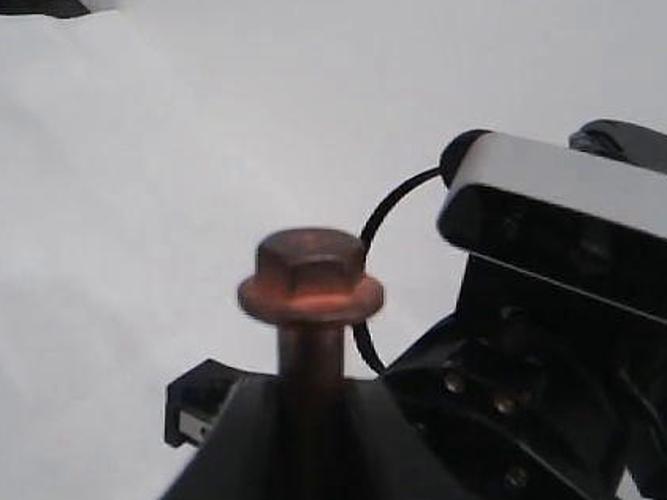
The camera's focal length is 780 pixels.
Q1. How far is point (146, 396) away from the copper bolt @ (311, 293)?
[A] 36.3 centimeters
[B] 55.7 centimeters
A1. A

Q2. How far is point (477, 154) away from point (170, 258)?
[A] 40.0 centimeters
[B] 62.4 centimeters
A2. A

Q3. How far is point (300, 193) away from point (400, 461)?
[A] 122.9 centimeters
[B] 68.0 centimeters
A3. B

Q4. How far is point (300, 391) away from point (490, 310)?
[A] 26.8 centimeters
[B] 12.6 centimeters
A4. B

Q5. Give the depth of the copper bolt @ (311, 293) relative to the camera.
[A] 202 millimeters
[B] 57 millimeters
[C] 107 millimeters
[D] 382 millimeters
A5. C

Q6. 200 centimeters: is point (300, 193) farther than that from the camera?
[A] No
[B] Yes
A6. A

